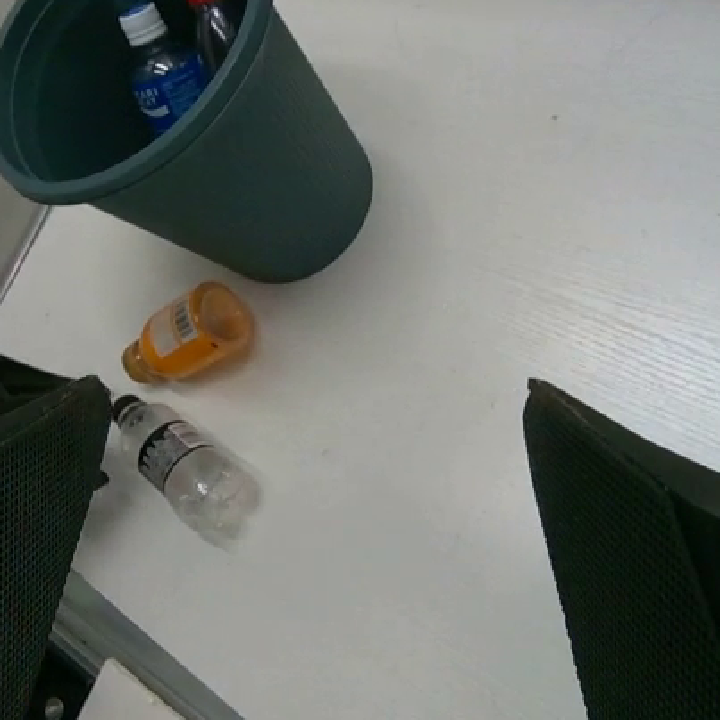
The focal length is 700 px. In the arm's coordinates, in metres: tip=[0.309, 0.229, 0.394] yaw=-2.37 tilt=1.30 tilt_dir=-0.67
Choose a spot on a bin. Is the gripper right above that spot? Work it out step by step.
Bin: pixel (258, 181)
Going straight down, the gripper lands at: (572, 532)
Error right in the picture ~ -0.159 m
Error up in the picture ~ 0.221 m
Picture right, in the arm's axes = (cos(yaw), sin(yaw)) = (cos(-2.37), sin(-2.37)) = (-0.717, -0.697)
Picture up, in the arm's axes = (-sin(yaw), cos(yaw)) = (0.697, -0.717)
Move = error right * picture right + error up * picture up = -0.159 * (-0.717, -0.697) + 0.221 * (0.697, -0.717) = (0.268, -0.048) m
Target = tip + move = (0.309, 0.229) + (0.268, -0.048) = (0.577, 0.181) m
Length of the move = sqrt(0.268**2 + (-0.048)**2) = 0.272 m
Lined up (within 0.02 m)? 0.272 >= 0.02, so no
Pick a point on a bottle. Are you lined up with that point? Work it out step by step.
Bottle: pixel (202, 479)
Going straight down, the gripper lands at: (572, 532)
Error right in the picture ~ -0.264 m
Error up in the picture ~ 0.042 m
Picture right, in the arm's axes = (cos(yaw), sin(yaw)) = (cos(-2.37), sin(-2.37)) = (-0.717, -0.697)
Picture up, in the arm's axes = (-sin(yaw), cos(yaw)) = (0.697, -0.717)
Move = error right * picture right + error up * picture up = -0.264 * (-0.717, -0.697) + 0.042 * (0.697, -0.717) = (0.219, 0.154) m
Target = tip + move = (0.309, 0.229) + (0.219, 0.154) = (0.528, 0.383) m
Length of the move = sqrt(0.219**2 + 0.154**2) = 0.268 m
Lined up (within 0.02 m)? 0.268 >= 0.02, so no
